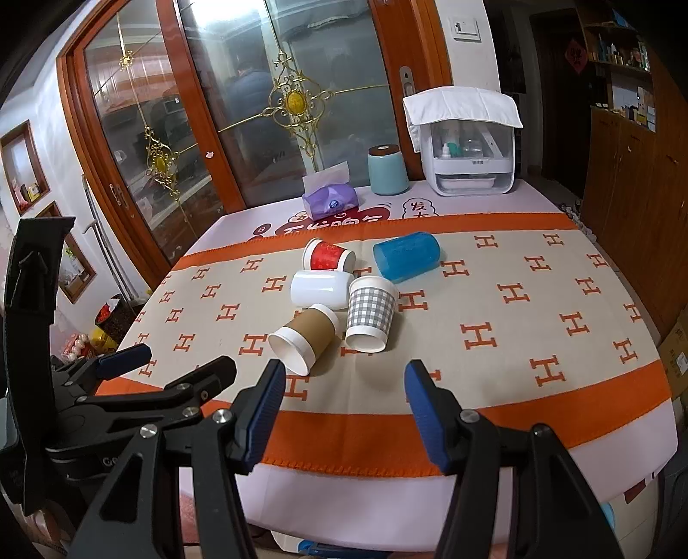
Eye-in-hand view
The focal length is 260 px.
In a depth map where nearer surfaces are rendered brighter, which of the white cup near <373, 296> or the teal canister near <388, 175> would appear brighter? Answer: The white cup
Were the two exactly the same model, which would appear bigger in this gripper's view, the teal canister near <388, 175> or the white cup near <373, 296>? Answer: The white cup
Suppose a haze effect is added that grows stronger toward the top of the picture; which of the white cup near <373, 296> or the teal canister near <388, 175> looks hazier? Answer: The teal canister
